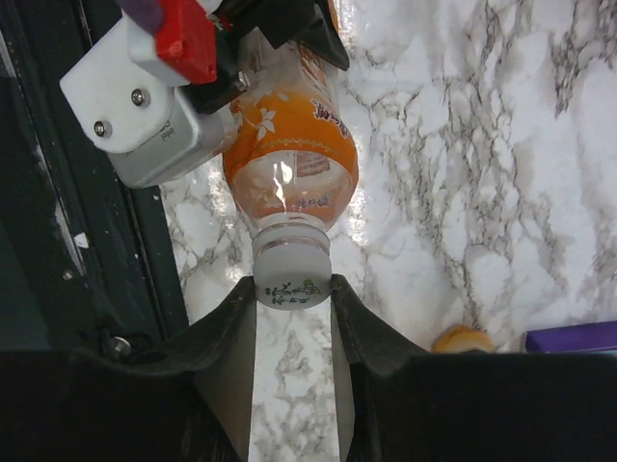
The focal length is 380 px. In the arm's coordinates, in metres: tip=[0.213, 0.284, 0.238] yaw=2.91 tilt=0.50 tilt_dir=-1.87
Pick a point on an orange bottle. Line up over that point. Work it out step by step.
Orange bottle: pixel (290, 164)
Spot straight below the gripper: (295, 282)
Offset right in the image ≈ -0.001 m
Offset up in the image ≈ 0.043 m
Image right, in the arm's axes = (cos(yaw), sin(yaw)) = (cos(2.91), sin(2.91)) = (-0.973, 0.230)
Image up, in the arm's axes = (-sin(yaw), cos(yaw)) = (-0.230, -0.973)
Move = offset right * image right + offset up * image up = -0.001 * (-0.973, 0.230) + 0.043 * (-0.230, -0.973) = (-0.009, -0.042) m
Target = tip + move = (0.213, 0.284) + (-0.009, -0.042) = (0.204, 0.242) m
Distance to move = sqrt((-0.009)^2 + (-0.042)^2) = 0.043 m
Lined up already (within 0.02 m)? 0.043 >= 0.02, so no
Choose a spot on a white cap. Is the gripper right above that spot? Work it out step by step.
White cap: pixel (292, 267)
Spot straight below the gripper: (295, 282)
Offset right in the image ≈ -0.001 m
Offset up in the image ≈ 0.013 m
Image right, in the arm's axes = (cos(yaw), sin(yaw)) = (cos(2.91), sin(2.91)) = (-0.973, 0.230)
Image up, in the arm's axes = (-sin(yaw), cos(yaw)) = (-0.230, -0.973)
Move = offset right * image right + offset up * image up = -0.001 * (-0.973, 0.230) + 0.013 * (-0.230, -0.973) = (-0.002, -0.013) m
Target = tip + move = (0.213, 0.284) + (-0.002, -0.013) = (0.211, 0.271) m
Distance to move = sqrt((-0.002)^2 + (-0.013)^2) = 0.013 m
Lined up (within 0.02 m)? 0.013 < 0.02, so yes
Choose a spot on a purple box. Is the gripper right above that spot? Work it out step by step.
Purple box: pixel (588, 337)
Spot straight below the gripper: (295, 282)
Offset right in the image ≈ 0.322 m
Offset up in the image ≈ -0.193 m
Image right, in the arm's axes = (cos(yaw), sin(yaw)) = (cos(2.91), sin(2.91)) = (-0.973, 0.230)
Image up, in the arm's axes = (-sin(yaw), cos(yaw)) = (-0.230, -0.973)
Move = offset right * image right + offset up * image up = 0.322 * (-0.973, 0.230) + (-0.193) * (-0.230, -0.973) = (-0.269, 0.262) m
Target = tip + move = (0.213, 0.284) + (-0.269, 0.262) = (-0.056, 0.546) m
Distance to move = sqrt((-0.269)^2 + 0.262^2) = 0.376 m
Lined up (within 0.02 m)? 0.376 >= 0.02, so no
